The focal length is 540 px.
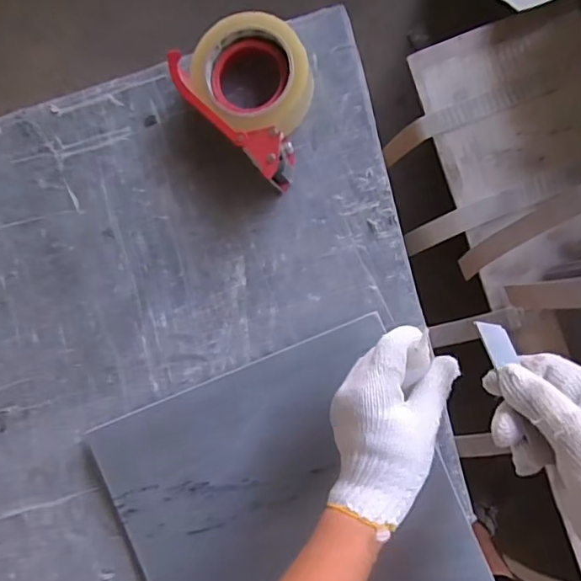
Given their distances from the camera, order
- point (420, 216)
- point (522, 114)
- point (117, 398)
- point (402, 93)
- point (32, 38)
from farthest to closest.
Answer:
point (32, 38) → point (402, 93) → point (420, 216) → point (522, 114) → point (117, 398)

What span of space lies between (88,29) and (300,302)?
3.544ft

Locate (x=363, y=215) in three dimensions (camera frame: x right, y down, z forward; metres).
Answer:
(0.068, -0.071, 0.501)

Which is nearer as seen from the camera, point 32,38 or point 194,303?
point 194,303

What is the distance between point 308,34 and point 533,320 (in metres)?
0.575

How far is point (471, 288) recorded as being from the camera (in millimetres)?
900

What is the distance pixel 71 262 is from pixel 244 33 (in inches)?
11.14

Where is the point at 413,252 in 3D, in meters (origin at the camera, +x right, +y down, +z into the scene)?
(0.215, -0.067, 0.937)

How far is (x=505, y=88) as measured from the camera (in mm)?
876

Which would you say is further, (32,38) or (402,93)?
(32,38)

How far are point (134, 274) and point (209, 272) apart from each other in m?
0.079

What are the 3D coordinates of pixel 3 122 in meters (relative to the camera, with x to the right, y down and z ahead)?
(-0.307, -0.180, 0.574)

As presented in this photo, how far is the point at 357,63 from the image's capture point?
504mm

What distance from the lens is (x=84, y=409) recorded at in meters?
0.542

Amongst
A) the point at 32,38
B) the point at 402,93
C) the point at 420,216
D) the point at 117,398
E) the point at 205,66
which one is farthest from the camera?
the point at 32,38

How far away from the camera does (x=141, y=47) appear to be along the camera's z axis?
1.257 metres

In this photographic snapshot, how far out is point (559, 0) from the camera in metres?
0.844

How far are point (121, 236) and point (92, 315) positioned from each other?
0.086m

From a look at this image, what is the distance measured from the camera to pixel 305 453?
0.488 meters

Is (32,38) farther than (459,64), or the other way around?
(32,38)

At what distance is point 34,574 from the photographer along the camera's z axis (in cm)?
55.4

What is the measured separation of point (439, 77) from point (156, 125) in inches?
21.81

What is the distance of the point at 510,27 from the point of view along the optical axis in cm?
86.7
